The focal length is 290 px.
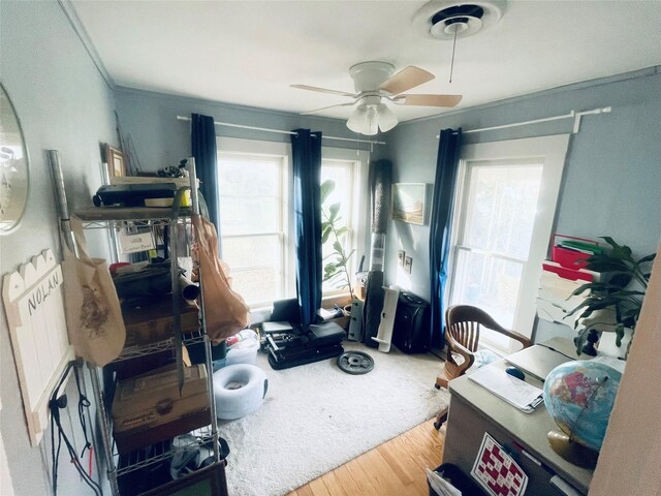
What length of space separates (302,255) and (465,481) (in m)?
2.15

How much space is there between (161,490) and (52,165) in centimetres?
128

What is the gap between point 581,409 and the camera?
0.95m

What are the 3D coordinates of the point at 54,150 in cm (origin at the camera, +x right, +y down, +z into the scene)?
(-85, -30, 90)

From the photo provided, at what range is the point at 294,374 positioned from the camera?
264 cm

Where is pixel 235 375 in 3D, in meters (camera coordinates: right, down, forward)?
(-0.74, 1.00, 2.29)

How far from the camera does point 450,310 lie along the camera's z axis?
2189 mm

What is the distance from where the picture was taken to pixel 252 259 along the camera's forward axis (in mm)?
3082

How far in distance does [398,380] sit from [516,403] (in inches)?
54.7

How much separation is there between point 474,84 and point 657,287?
187cm

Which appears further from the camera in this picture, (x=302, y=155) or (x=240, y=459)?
(x=302, y=155)

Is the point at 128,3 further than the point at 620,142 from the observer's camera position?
No

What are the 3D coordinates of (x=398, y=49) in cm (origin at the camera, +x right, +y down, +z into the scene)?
(34, -99, 145)

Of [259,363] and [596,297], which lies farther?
[259,363]

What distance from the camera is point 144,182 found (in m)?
1.18

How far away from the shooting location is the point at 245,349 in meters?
2.52

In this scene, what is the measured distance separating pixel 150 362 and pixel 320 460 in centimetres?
119

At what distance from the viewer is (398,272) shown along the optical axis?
3.48m

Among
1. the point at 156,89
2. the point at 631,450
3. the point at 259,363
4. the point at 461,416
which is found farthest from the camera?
the point at 259,363

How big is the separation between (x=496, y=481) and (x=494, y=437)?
6.1 inches

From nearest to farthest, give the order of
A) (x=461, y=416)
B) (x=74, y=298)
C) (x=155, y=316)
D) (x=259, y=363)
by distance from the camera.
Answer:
(x=74, y=298) → (x=155, y=316) → (x=461, y=416) → (x=259, y=363)

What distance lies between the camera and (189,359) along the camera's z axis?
6.48ft

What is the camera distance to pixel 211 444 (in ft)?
5.39
